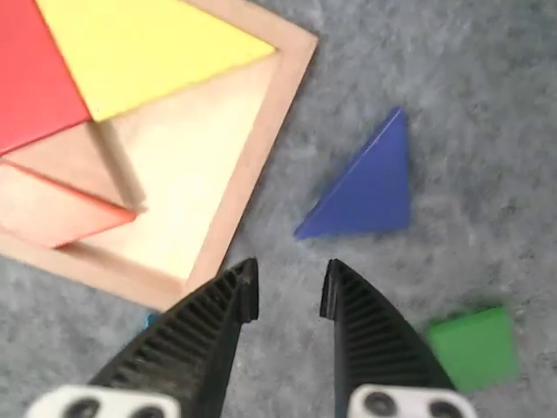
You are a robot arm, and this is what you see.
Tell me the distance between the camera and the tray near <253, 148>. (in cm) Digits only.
15.5
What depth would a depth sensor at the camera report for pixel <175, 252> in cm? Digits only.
17.0
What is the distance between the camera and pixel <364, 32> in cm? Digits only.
15.0
